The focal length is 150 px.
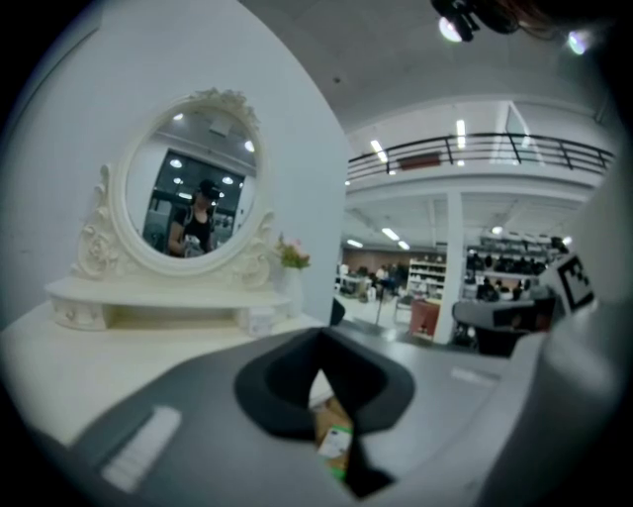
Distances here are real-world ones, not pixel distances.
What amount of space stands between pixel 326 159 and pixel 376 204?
8.737 ft

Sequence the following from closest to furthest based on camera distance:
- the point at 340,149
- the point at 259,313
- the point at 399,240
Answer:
the point at 259,313 → the point at 340,149 → the point at 399,240

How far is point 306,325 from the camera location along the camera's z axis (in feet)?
1.718

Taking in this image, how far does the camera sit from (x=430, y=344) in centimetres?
168.0

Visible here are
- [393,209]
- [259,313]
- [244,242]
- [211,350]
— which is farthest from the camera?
[393,209]

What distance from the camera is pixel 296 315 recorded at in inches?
22.77

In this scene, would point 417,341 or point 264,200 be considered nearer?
point 264,200

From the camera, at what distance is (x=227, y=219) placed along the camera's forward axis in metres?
0.482

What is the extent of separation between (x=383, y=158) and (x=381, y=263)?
3.600 meters

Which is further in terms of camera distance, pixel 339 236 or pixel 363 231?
pixel 363 231

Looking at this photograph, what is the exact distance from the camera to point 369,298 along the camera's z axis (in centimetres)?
451.2

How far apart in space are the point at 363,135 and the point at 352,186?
2.575 meters

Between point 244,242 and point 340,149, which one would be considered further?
point 340,149

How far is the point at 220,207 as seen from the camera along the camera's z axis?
0.464m

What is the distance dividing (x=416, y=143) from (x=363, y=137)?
2266 millimetres

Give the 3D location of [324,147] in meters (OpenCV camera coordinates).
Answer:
(0.055, -0.680, 0.819)

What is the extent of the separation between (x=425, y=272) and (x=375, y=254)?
202.6 centimetres

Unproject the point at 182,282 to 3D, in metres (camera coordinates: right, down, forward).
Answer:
(-0.404, 0.084, 0.358)

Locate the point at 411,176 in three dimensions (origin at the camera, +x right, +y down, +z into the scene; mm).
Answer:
(1620, -1323, 2101)

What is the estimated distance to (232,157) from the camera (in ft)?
1.549

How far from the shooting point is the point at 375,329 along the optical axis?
91.52 inches

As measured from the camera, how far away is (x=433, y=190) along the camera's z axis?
6.243ft

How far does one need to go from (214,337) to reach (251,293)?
0.201m
